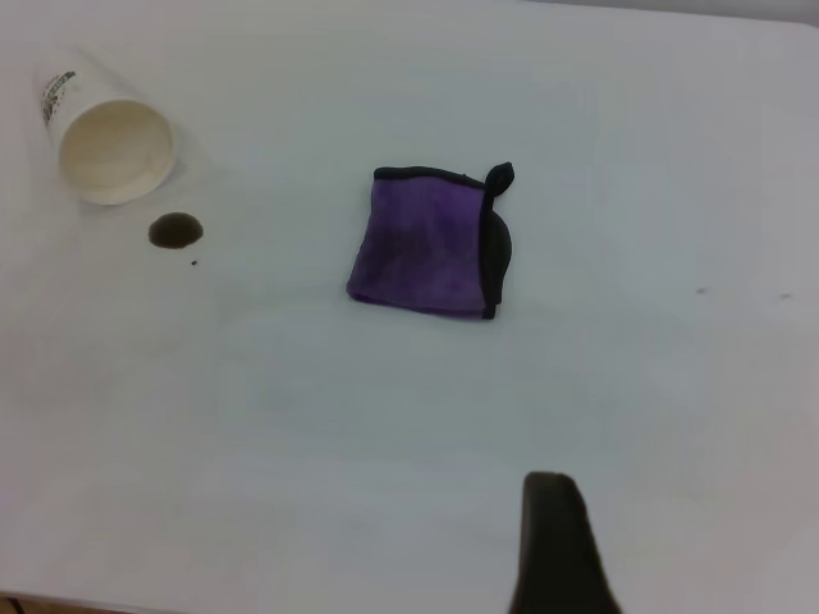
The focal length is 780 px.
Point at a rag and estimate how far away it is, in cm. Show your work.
Position in the image: (429, 244)
Opposite edges: (368, 221), (510, 245)
Size in pixels = sqrt((510 - 368)^2 + (245 - 221)^2) = 144 px
True size ≈ 10.9 cm
Distance from the camera = focal length * true size / size in pixels = 780 * 10.9 / 144 = 59.0 cm
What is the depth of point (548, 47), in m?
0.701
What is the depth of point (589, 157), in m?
0.631
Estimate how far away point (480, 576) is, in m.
0.458
